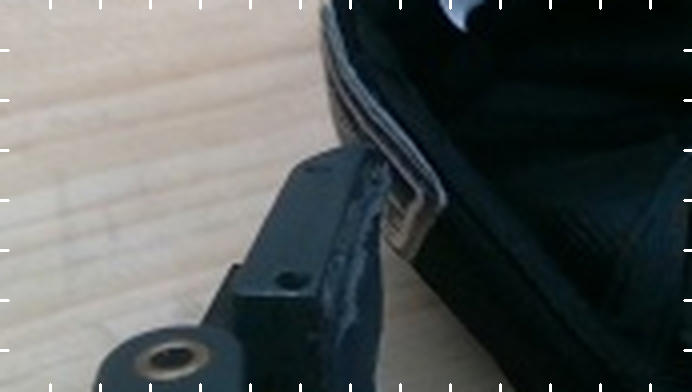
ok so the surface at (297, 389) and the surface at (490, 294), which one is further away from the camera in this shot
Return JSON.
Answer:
{"answer": "surface at (490, 294)"}
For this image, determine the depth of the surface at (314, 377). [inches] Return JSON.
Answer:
{"answer_in": 2.9}
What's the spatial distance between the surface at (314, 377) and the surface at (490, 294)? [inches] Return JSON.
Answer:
{"answer_in": 1.4}
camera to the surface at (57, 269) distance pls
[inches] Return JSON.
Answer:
{"answer_in": 7.0}
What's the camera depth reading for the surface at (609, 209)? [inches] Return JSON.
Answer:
{"answer_in": 6.6}
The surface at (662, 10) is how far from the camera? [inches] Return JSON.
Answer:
{"answer_in": 7.2}
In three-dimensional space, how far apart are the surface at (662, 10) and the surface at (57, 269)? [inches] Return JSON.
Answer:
{"answer_in": 5.4}
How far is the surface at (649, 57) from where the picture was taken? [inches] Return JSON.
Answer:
{"answer_in": 7.1}
